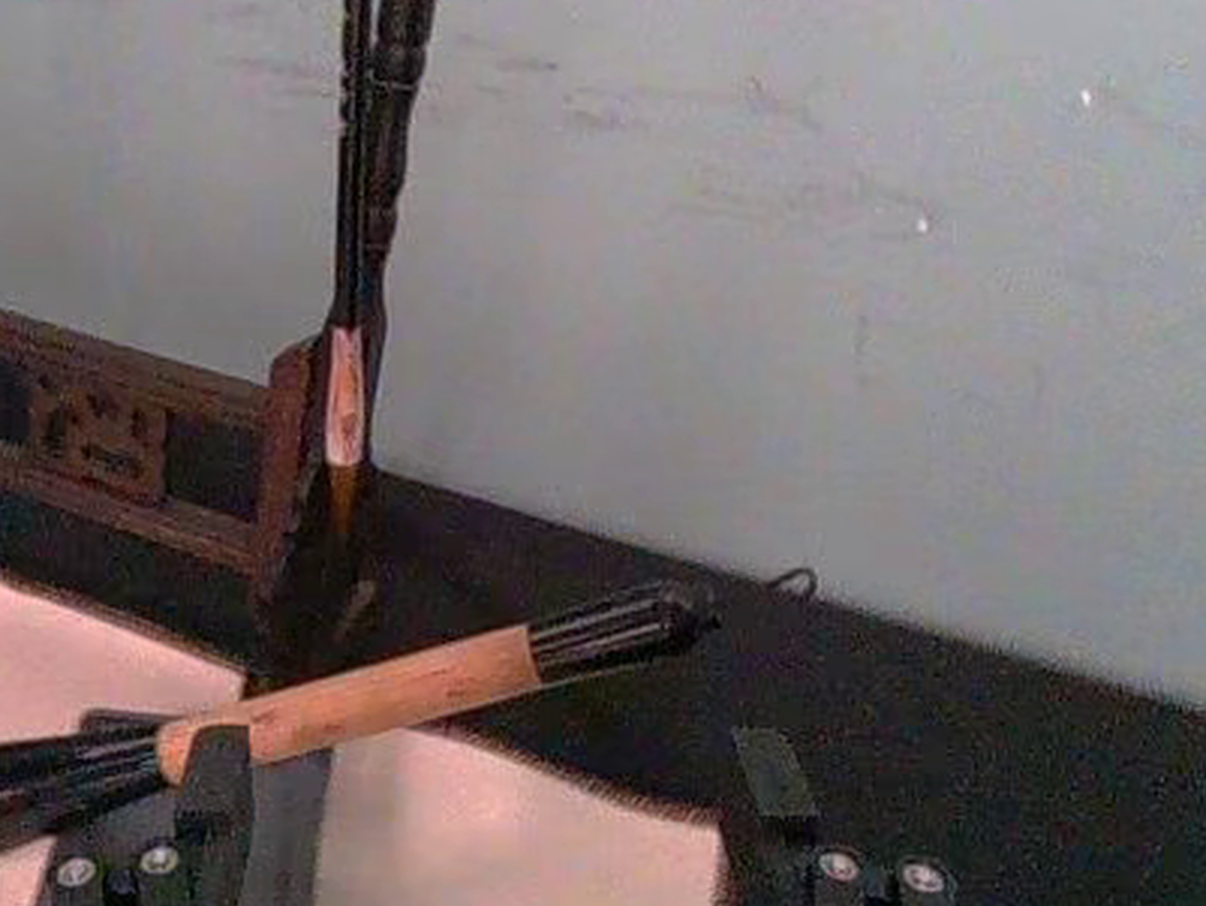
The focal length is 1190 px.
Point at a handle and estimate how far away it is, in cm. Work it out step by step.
Location: (654, 621)
Endpoints: (162, 762), (711, 605)
Size in pixels = √((711 − 162)² + (762 − 605)²) = 571 px
True size ≈ 11.6 cm
Depth = focal length × true size ÷ size in pixels = 1190 × 11.6 ÷ 571 = 24.2 cm
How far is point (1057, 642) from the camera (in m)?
0.455
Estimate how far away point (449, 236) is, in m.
0.469
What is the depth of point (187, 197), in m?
0.500
